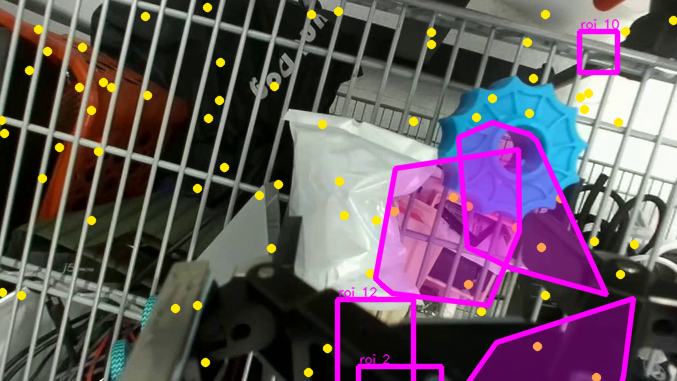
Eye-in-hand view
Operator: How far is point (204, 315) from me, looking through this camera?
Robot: Looks like 101 millimeters.
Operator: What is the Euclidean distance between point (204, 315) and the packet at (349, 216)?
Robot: About 166 millimeters.
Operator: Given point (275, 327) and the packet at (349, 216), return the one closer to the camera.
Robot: Point (275, 327) sits closer.
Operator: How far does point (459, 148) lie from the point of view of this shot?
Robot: Estimated at 234 millimeters.
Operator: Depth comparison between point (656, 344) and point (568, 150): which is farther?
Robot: That would be point (568, 150).
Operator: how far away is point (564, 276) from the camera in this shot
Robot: I'd estimate 134 millimeters.
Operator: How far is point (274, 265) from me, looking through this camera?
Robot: Point (274, 265) sits about 119 millimeters away.
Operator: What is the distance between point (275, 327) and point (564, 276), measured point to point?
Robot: About 95 millimeters, straight-line.
